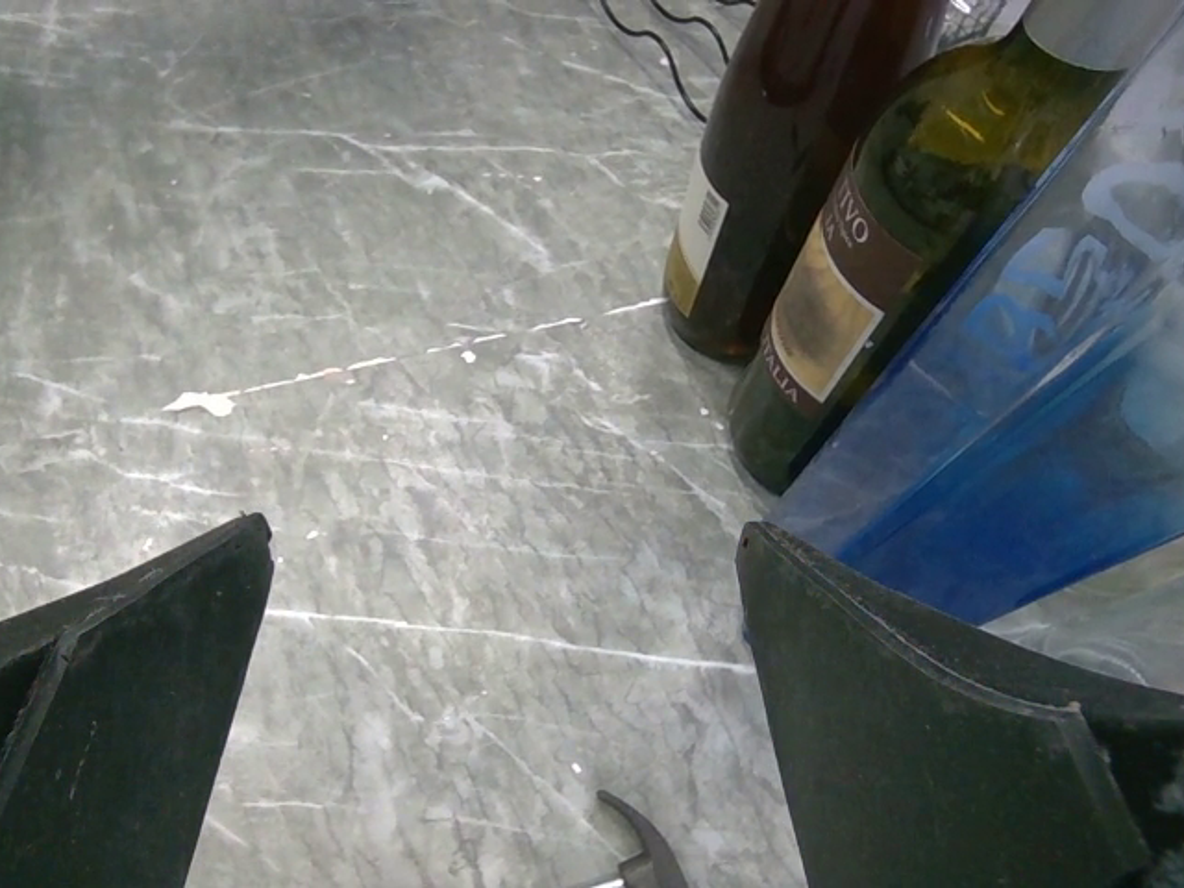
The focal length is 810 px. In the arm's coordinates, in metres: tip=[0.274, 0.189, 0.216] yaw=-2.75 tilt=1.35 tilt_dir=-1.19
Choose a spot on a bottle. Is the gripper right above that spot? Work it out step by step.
Bottle: pixel (829, 50)
Spot straight below the gripper: (500, 715)
Error right in the image ≈ 0.107 m
Error up in the image ≈ 0.188 m
Image right, in the arm's axes = (cos(yaw), sin(yaw)) = (cos(-2.75), sin(-2.75)) = (-0.924, -0.382)
Image up, in the arm's axes = (-sin(yaw), cos(yaw)) = (0.382, -0.924)
Move = error right * image right + error up * image up = 0.107 * (-0.924, -0.382) + 0.188 * (0.382, -0.924) = (-0.027, -0.215) m
Goal = tip + move = (0.274, 0.189) + (-0.027, -0.215) = (0.247, -0.026) m
Distance to move = sqrt((-0.027)^2 + (-0.215)^2) = 0.217 m
Lined up (within 0.02 m)? 0.217 >= 0.02, so no
